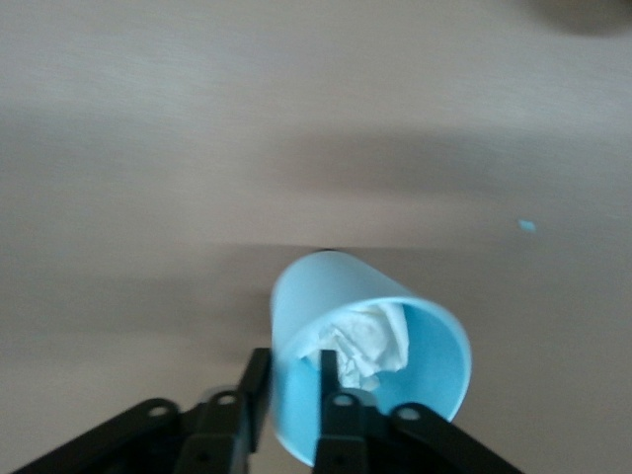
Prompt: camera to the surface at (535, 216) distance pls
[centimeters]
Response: The surface at (535, 216) is at a depth of 21.4 cm.

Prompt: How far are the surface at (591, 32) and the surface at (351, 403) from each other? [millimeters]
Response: The segment joining the surface at (591, 32) and the surface at (351, 403) has a length of 209 mm.

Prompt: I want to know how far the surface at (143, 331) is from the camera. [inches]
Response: From the lens, the surface at (143, 331) is about 8.8 in away.

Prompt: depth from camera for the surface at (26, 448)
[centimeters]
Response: In camera coordinates, the surface at (26, 448) has a depth of 24.6 cm.

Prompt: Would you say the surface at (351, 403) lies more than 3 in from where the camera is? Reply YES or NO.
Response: YES

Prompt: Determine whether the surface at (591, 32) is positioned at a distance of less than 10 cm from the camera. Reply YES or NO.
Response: NO

